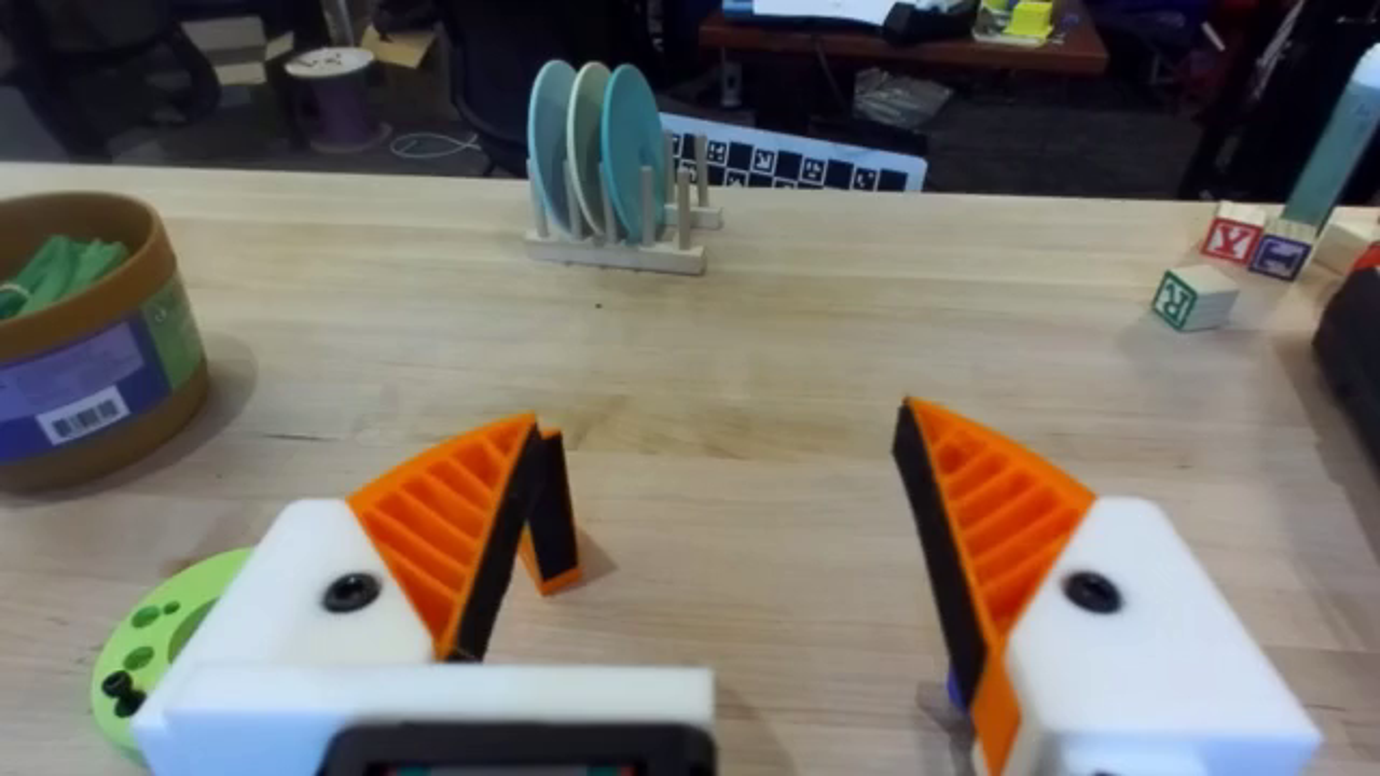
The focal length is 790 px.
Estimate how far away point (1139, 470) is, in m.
0.397
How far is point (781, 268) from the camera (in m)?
0.547
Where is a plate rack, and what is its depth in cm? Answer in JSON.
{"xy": [622, 253], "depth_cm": 53.9}
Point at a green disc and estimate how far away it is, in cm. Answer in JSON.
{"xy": [162, 634], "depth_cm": 30.0}
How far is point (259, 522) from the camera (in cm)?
36.8
